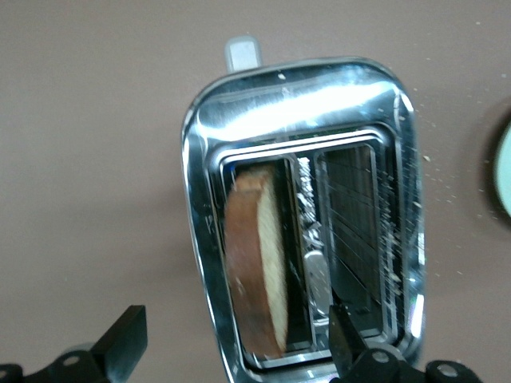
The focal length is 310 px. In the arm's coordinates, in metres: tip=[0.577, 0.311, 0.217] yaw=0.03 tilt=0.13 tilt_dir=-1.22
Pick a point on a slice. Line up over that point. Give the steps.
Slice: at (254, 249)
Going straight down, the gripper lands at: (238, 311)
Error right in the picture ≈ 0.009 m
Error up in the picture ≈ 0.038 m
Picture right, in the arm's axes = (cos(yaw), sin(yaw)) = (cos(0.03), sin(0.03)) = (1.000, 0.030)
Picture up, in the arm's axes = (-sin(yaw), cos(yaw)) = (-0.030, 1.000)
Move = error right × picture right + error up × picture up = 0.009 × (1.000, 0.030) + 0.038 × (-0.030, 1.000) = (0.008, 0.038) m
New position = tip + move = (0.577, 0.311) + (0.008, 0.038) = (0.585, 0.349) m
Length of the move = √(0.008² + 0.038²) = 0.039 m
Lined up before the move (within 0.02 m)? 0.039 ≥ 0.02, so no
